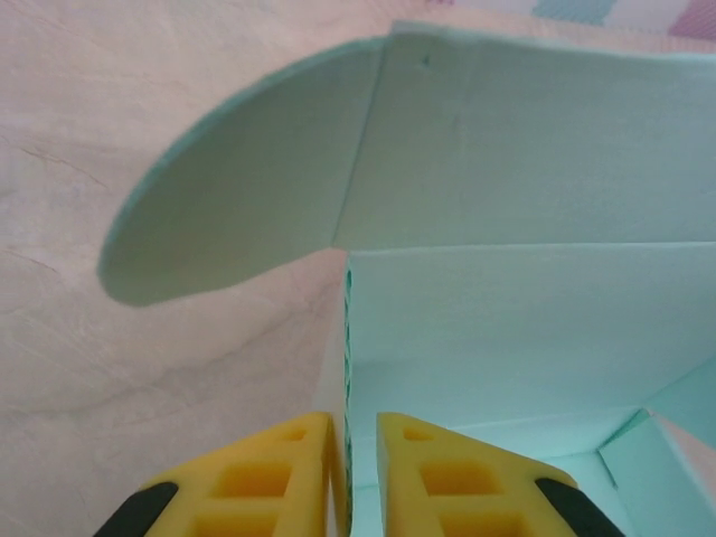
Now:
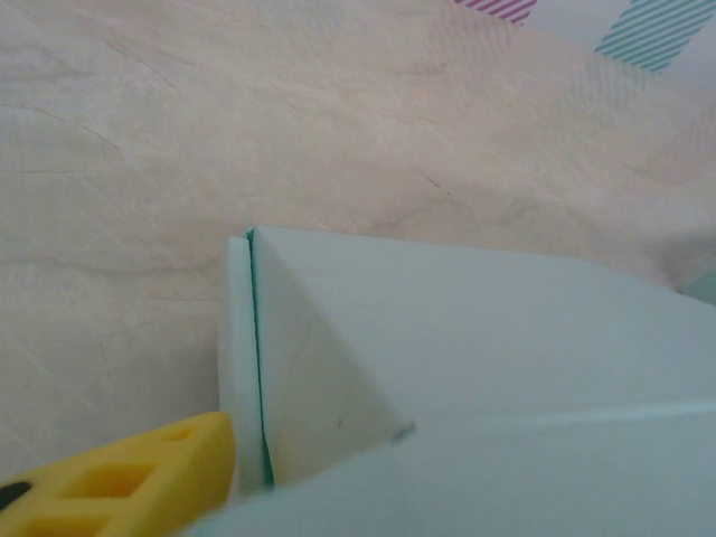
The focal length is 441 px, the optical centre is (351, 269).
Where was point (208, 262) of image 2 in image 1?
[165, 373]
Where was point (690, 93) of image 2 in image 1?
[634, 40]
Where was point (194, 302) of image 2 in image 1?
[158, 420]
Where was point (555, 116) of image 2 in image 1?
hidden
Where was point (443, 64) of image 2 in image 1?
hidden
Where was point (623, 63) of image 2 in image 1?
[562, 21]
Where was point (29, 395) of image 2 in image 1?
out of view
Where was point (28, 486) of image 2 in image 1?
on the gripper
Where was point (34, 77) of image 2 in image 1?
out of view
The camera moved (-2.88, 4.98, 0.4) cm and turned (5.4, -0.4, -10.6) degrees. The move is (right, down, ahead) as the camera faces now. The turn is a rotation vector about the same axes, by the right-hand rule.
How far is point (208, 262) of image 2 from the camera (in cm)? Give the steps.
Match in image 1: (165, 373)
Lens distortion: small
Without the rotation = (165, 373) rotated by (-5.4, 0.4, 10.6) degrees = (144, 380)
Shift in y = 380 − 262 = 118 px
Pixels from centre = 380 − 269 = 111 px
Depth = (focal length × move down − pixels from centre × move ahead) ÷ shift = (441 × 4.98 − 111 × 0.4) ÷ 118 = (2196.18 − 44.4) ÷ 118 = 2151.78 ÷ 118 = 18.2 cm
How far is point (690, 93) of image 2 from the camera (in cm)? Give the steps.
Match in image 1: (634, 40)
Lens distortion: small
Without the rotation = (634, 40) rotated by (-5.4, 0.4, 10.6) degrees = (660, 143)
Shift in y = 143 − 93 = 50 px
Pixels from centre = 143 − 269 = -126 px
Depth = (focal length × move down − pixels from centre × move ahead) ÷ shift = (441 × 4.98 − (-126) × 0.4) ÷ 50 = (2196.18 − (-50.4)) ÷ 50 = 2246.58 ÷ 50 = 44.9 cm
